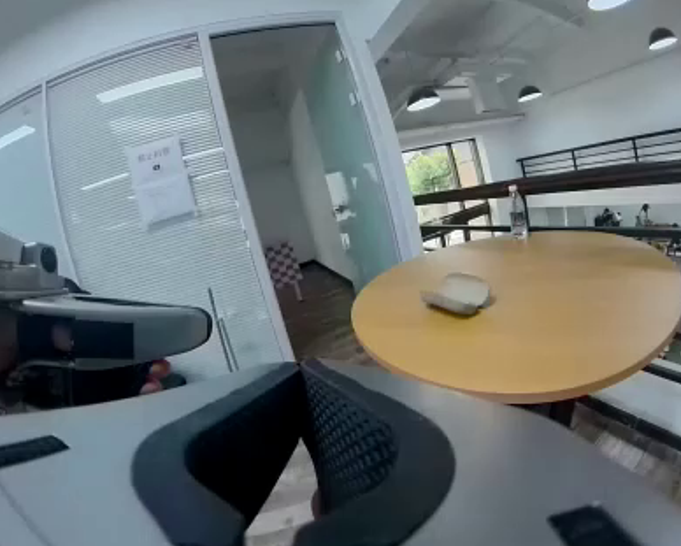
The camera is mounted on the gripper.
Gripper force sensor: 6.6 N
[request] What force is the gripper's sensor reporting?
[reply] 6.6 N
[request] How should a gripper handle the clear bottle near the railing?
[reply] Grip it gently and keep it upright.
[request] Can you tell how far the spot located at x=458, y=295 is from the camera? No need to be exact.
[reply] Roughly 54 cm
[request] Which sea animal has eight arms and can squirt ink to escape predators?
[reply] An octopus
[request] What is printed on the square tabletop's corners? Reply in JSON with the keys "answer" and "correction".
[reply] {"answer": null, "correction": "The tabletop is rounded, so it has no square corners."}
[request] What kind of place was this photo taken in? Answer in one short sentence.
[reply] It is an indoor, office-like space with glass partitions and a railing.
